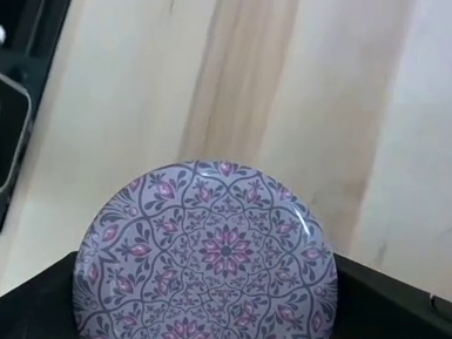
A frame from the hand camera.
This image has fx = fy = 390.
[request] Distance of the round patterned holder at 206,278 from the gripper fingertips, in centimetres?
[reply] Around 2.7 cm to the round patterned holder at 206,278.
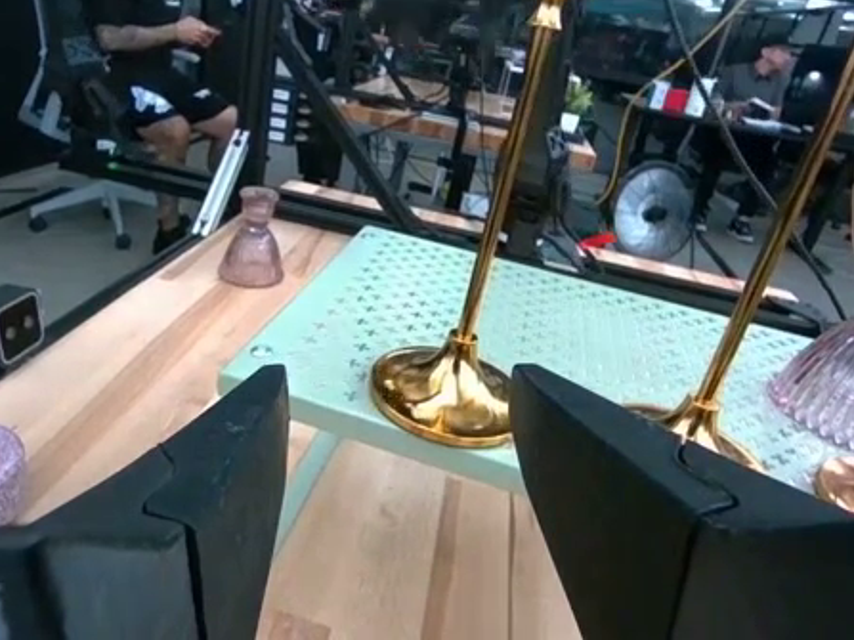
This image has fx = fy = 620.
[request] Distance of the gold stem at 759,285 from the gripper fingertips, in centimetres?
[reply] Around 17.0 cm to the gold stem at 759,285.
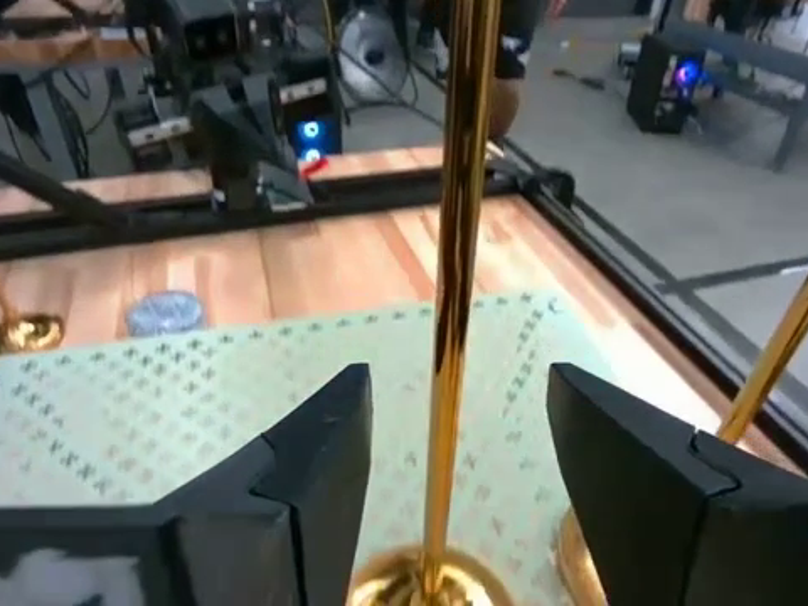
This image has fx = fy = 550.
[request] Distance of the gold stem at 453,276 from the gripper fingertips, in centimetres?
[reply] Around 2.6 cm to the gold stem at 453,276.
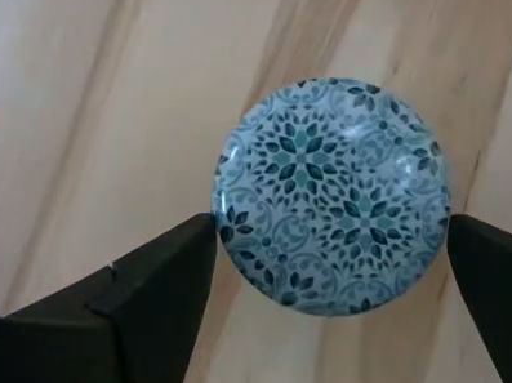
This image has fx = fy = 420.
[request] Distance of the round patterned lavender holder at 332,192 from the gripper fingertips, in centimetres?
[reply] Around 1.1 cm to the round patterned lavender holder at 332,192.
